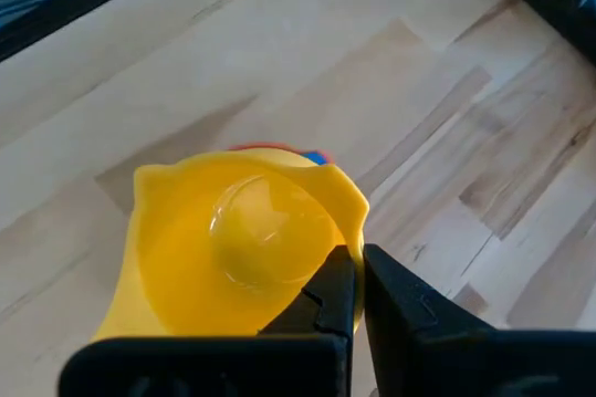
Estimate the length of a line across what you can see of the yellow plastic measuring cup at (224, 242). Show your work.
Physical size ~ 7.0 cm
Edge pixels: (126, 245), (361, 238)
Size in the image = sqrt((361 - 126)**2 + (245 - 238)**2) = 235 px
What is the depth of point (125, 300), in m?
0.112
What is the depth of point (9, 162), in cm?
21.8
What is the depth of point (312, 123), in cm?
25.4
